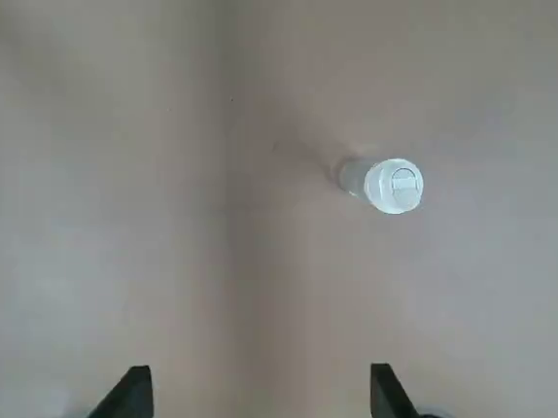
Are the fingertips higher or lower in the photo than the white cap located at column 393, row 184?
lower
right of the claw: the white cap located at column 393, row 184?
yes
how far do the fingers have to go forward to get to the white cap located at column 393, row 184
~0.24 meters
